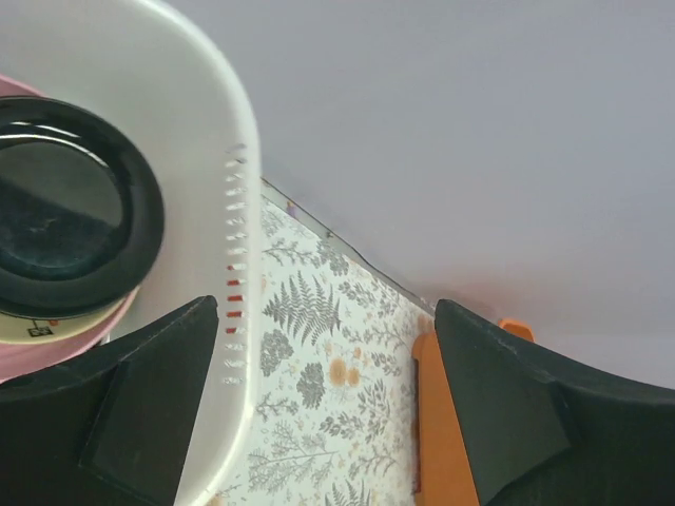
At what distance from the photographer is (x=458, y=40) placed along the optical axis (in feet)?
1.078

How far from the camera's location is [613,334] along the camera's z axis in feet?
2.876

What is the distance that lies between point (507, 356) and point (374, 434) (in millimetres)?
631

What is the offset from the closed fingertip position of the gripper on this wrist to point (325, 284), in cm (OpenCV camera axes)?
(-0.4, 2.2, 46.3)

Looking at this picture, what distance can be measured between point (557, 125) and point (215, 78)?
1.031ft

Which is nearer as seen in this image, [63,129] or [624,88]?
[63,129]

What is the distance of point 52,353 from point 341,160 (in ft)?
1.155

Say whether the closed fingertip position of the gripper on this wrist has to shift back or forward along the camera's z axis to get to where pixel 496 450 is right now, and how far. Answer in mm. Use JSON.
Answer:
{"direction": "back", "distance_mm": 52}

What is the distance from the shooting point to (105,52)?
305 mm

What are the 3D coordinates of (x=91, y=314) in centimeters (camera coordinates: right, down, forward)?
(-16.8, 4.1, 28.9)

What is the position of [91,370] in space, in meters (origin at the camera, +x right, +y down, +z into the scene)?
(-0.047, 0.023, 0.081)

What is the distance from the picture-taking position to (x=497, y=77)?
35.4cm

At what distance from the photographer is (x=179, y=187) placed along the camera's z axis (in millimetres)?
345

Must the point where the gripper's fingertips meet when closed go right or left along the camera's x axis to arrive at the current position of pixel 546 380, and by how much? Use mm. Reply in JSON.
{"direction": "right", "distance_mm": 42}

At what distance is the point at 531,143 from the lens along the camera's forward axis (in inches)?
16.49

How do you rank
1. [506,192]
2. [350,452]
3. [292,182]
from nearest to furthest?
1. [506,192]
2. [292,182]
3. [350,452]

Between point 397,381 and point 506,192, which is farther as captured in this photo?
point 397,381

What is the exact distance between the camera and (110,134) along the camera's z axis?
0.300 metres

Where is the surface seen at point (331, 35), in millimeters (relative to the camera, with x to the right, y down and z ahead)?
(2, -185, 344)

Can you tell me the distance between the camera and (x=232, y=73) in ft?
1.043

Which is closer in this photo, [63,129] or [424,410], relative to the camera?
[63,129]

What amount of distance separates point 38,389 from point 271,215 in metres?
0.482

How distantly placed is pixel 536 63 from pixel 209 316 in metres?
0.336

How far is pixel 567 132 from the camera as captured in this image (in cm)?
39.6

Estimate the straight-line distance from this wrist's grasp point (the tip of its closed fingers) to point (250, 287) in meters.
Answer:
0.166

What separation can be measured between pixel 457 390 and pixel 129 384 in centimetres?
9.2

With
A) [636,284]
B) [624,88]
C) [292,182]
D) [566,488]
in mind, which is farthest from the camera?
[636,284]
